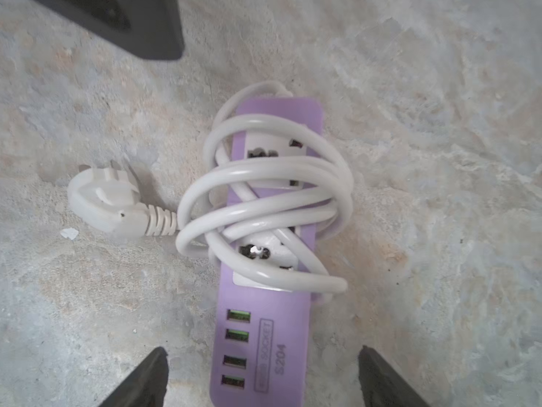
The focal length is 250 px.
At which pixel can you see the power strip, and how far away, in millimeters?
(296, 328), 102 millimeters

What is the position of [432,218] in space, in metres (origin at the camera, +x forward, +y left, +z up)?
(0.230, -0.147, -0.014)

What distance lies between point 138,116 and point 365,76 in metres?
0.205

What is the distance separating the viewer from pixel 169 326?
0.153 meters

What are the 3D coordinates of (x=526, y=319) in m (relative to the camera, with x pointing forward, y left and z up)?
(0.237, -0.244, -0.103)

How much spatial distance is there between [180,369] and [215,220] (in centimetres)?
11.1

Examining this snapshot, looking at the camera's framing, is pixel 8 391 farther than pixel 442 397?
No

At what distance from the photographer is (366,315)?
193 millimetres

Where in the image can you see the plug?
(103, 202)

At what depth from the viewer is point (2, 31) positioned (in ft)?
0.537

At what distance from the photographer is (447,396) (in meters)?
0.198

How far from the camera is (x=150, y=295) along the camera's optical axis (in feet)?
0.506

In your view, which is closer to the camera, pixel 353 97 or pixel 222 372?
pixel 222 372

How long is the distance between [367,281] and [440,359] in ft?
0.290

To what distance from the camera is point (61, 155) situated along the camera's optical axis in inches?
6.21

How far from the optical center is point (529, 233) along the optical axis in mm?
260

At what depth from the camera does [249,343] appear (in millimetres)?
103

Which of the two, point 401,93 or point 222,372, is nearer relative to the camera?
point 222,372

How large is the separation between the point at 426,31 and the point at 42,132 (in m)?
0.364

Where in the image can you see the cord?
(264, 171)
